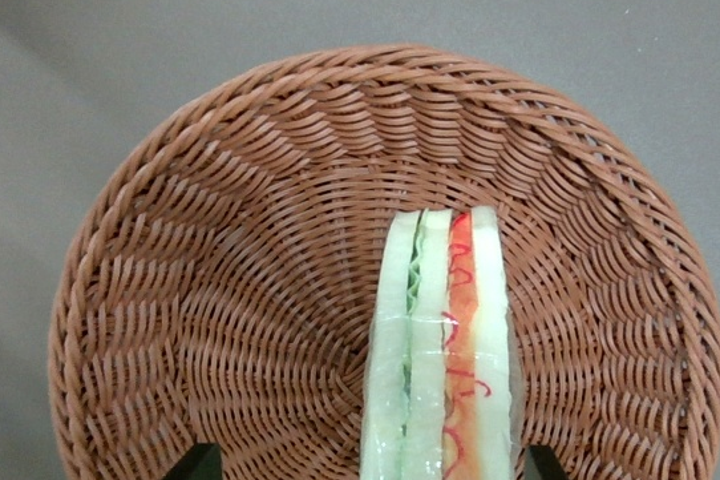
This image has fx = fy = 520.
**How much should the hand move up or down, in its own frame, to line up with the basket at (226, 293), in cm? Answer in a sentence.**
Offset is 3.3 cm up.

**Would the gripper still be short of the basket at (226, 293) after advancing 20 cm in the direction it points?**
no

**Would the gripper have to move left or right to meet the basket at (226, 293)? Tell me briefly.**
Left for the basket at (226, 293).

